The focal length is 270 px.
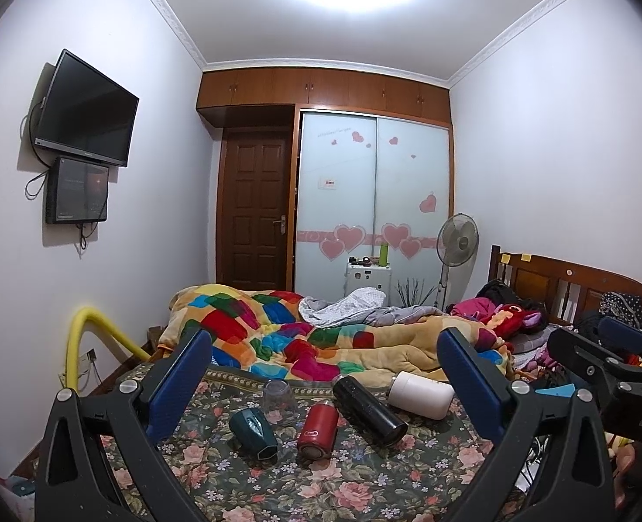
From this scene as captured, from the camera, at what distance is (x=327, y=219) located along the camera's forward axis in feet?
7.66

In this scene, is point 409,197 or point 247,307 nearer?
point 247,307

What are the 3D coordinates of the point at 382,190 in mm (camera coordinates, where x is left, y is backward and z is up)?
(-545, -2300, 630)

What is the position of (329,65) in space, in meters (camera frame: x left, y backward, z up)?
(-0.076, -2.046, 1.840)

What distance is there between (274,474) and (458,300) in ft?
7.43

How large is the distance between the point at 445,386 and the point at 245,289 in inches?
108.90

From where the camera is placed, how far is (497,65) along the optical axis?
1297mm

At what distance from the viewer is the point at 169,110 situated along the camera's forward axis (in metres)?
1.60

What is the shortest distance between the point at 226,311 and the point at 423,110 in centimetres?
245.4

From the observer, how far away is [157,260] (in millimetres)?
1775

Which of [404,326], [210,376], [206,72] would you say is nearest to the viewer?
[210,376]

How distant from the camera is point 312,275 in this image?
2392 mm

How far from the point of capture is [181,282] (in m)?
2.21

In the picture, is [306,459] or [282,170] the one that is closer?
[306,459]

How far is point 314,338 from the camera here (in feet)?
3.32

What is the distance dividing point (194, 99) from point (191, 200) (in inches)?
39.39

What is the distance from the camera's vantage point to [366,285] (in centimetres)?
207.2
